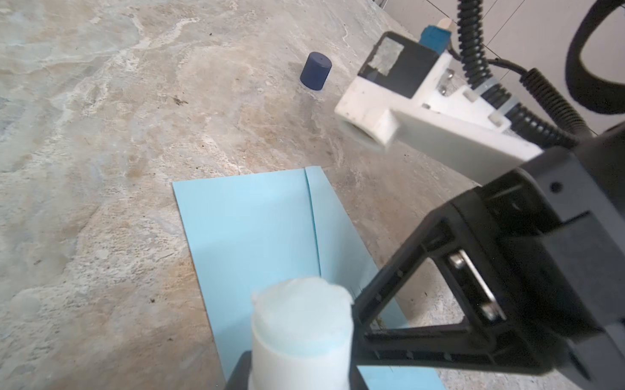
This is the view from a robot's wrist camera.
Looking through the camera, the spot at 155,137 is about 0.18 meters away.
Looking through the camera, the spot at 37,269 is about 0.11 meters away.
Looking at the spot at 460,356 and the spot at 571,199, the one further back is the spot at 460,356.
